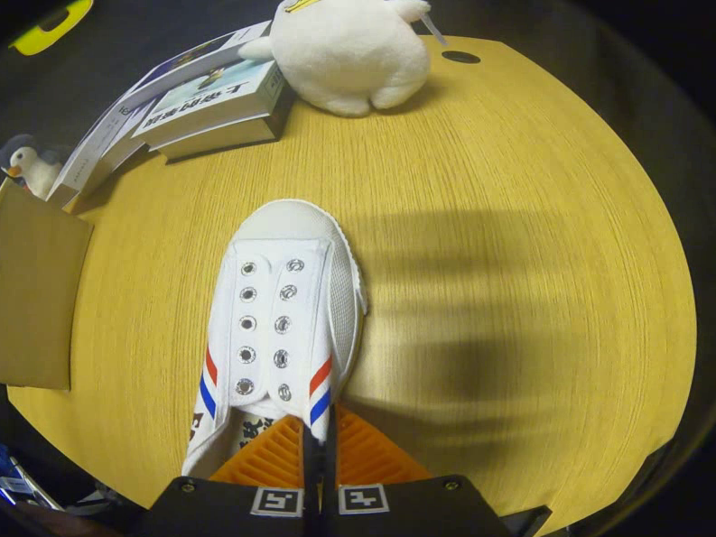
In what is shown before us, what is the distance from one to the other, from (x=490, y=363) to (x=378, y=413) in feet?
0.258

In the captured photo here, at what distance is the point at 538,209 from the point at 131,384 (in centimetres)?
39.7

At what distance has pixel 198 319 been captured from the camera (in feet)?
0.696

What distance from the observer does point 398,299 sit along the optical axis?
0.189 m

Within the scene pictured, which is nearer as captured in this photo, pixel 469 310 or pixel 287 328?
pixel 287 328

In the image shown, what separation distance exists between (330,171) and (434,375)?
19.6 cm

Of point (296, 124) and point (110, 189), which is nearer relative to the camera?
point (296, 124)

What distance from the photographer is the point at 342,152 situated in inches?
9.58

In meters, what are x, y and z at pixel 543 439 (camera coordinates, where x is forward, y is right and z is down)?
(0.134, 0.129, 0.123)

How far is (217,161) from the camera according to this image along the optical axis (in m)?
0.278

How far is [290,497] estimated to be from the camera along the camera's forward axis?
0.056 meters

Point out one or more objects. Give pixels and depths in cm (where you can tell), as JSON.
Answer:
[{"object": "white canvas shoe", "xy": [285, 317], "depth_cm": 13.7}, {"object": "brown cardboard storage box", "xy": [20, 294]}, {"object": "white duck plush", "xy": [348, 47]}, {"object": "wooden table", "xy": [528, 317], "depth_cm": 16.8}, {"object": "small penguin toy", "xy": [26, 166]}]

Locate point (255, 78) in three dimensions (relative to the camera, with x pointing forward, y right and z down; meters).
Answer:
(0.213, -0.087, -0.210)

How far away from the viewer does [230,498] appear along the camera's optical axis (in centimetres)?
5.1

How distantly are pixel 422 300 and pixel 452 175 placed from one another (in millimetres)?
115

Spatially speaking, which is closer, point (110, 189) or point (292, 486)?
point (292, 486)

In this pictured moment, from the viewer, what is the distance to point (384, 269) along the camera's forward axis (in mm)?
198

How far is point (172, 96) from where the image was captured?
0.254m
